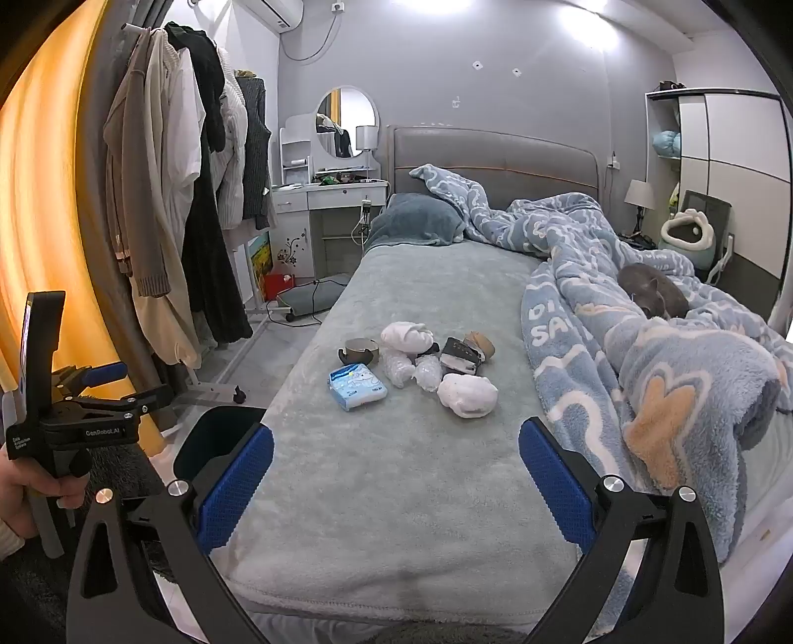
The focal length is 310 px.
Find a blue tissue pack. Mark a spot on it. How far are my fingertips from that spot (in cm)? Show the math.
Where the fingertips would meet: pixel (398, 417), depth ≈ 12.9 cm
Blue tissue pack: pixel (357, 387), depth ≈ 37.5 cm
Ahead = object depth − fingertip depth = 37.5 − 12.9 = 24.6 cm
Right of the fingertips ≈ -4.9 cm
Down from the fingertips ≈ 3.0 cm
Total distance = √(ahead² + right² + down²) = √(24.6² + (-4.9)² + 3.0²) = 25.3 cm
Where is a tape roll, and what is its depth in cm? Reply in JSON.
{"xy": [481, 344], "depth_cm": 42.7}
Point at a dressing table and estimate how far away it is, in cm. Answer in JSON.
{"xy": [332, 193], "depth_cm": 164.8}
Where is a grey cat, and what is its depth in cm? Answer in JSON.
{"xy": [653, 294], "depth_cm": 55.0}
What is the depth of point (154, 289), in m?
0.51
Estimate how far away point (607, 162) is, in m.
1.61
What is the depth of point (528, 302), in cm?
56.4
